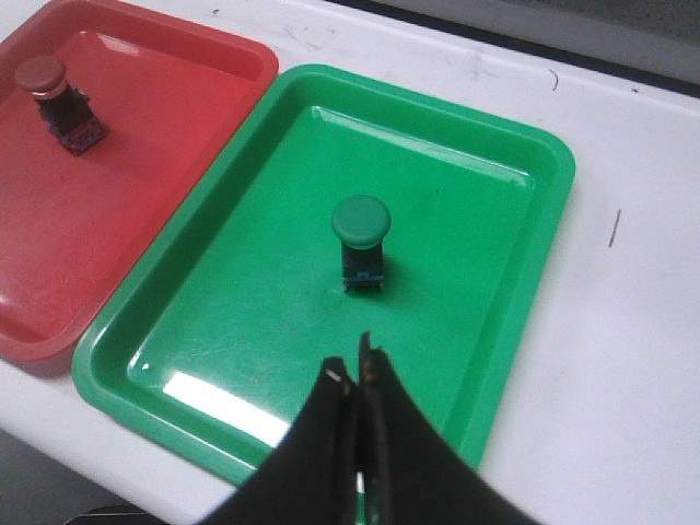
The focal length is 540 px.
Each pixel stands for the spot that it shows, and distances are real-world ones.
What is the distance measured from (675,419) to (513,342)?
113mm

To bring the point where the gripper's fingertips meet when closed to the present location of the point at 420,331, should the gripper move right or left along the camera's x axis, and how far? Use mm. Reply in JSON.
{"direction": "right", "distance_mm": 49}

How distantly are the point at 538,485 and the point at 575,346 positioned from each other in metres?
0.096

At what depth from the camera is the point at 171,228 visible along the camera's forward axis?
39.4 cm

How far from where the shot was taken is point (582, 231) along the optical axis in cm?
41.5

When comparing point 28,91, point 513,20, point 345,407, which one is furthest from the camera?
point 513,20

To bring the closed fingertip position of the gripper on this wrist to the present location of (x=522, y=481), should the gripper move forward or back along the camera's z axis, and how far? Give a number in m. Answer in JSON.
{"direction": "forward", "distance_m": 0.210}

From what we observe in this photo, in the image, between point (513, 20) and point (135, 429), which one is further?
point (513, 20)

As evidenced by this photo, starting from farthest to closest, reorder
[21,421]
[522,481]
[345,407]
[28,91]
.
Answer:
[28,91]
[21,421]
[522,481]
[345,407]

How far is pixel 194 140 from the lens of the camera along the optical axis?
1.548 ft

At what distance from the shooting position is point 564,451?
33.5 cm

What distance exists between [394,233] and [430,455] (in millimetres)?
348

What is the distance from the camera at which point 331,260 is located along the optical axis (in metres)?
0.409

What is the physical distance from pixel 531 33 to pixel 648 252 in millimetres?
236

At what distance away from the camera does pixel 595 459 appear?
332 millimetres

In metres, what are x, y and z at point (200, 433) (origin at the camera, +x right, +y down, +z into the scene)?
(-0.090, 0.113, 0.333)

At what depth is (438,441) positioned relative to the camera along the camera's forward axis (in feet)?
0.260

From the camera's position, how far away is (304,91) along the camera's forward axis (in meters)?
0.478

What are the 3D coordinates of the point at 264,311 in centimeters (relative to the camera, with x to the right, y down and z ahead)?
(-6.0, 4.4, 38.9)

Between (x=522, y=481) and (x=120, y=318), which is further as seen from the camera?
(x=120, y=318)

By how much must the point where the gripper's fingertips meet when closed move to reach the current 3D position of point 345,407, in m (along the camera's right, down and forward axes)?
(-0.003, -0.006, -0.026)

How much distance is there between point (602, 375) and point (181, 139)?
379 millimetres

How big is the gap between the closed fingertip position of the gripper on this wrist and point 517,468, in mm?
257

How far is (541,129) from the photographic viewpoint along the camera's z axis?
0.429 meters

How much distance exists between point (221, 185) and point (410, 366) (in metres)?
0.199

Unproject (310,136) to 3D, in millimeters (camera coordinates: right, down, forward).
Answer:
(-32, -100, 472)
